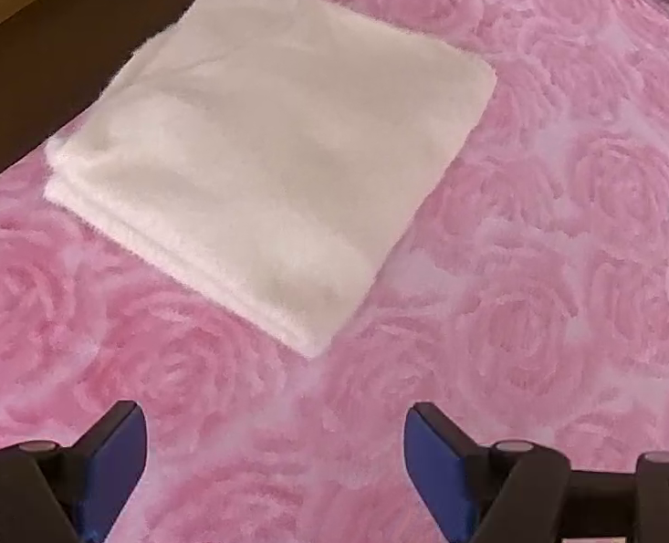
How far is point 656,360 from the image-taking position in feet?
1.589

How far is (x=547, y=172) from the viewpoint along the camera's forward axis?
1.818 ft

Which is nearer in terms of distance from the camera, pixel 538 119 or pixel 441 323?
pixel 441 323

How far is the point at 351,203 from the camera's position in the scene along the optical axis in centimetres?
47.1

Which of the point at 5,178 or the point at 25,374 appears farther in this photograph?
the point at 5,178

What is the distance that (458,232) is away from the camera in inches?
20.74

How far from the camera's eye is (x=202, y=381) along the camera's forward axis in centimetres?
44.4

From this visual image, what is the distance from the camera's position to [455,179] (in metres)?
0.549

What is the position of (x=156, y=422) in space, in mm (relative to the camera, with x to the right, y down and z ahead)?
(-114, 99, 424)

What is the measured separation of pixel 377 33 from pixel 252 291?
26.7 centimetres

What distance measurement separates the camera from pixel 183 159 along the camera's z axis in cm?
45.6

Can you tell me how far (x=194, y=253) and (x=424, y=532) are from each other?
240mm

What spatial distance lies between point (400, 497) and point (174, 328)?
0.191 m

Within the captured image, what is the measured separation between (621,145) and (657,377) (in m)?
0.220

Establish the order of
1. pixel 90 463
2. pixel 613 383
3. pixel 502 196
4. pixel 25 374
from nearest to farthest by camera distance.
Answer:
1. pixel 90 463
2. pixel 25 374
3. pixel 613 383
4. pixel 502 196

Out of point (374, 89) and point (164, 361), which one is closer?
point (164, 361)

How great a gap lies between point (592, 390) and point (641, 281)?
0.345 feet

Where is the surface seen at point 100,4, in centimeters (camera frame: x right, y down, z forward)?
(-52.4, -61.0, 140.0)

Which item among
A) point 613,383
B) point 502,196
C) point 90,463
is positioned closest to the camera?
point 90,463

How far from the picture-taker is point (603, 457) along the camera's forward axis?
454 mm

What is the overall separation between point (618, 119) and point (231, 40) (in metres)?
0.363

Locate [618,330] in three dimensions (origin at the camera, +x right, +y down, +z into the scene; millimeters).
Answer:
(221, 47, 495)

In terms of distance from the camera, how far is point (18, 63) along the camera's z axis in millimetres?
1286
